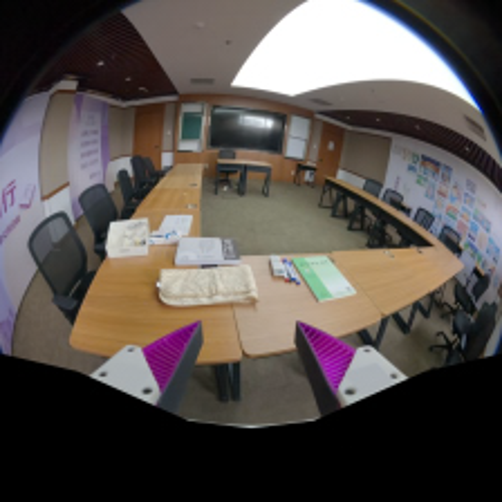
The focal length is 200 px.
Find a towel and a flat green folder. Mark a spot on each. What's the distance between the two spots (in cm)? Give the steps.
Towel: pixel (207, 283), depth: about 69.4 cm
Flat green folder: pixel (326, 279), depth: about 82.7 cm
Offset in the image plane: about 49.3 cm
Depth offset = 82.7 - 69.4 = 13.3 cm
Straight-line distance = sqrt(offset in the image plane^2 + depth offset^2) = sqrt(49.3^2 + 13.3^2) = 51.1 cm
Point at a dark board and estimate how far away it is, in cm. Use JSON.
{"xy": [247, 131], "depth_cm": 507.0}
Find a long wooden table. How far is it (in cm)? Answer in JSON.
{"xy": [270, 314], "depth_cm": 63.7}
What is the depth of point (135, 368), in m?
0.071
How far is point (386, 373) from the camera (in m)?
0.063
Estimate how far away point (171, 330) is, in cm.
52.3
